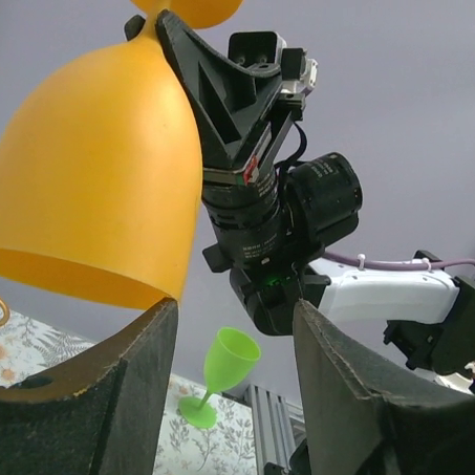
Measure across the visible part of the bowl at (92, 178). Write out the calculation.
Actual size ≈ 6.7 cm
Edge pixels: (12, 120), (201, 158)
Size in the image = sqrt((201 - 12)^2 + (158 - 120)^2) = 193 px
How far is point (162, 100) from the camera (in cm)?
14.8
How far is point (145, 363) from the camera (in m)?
0.10
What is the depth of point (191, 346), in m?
0.87
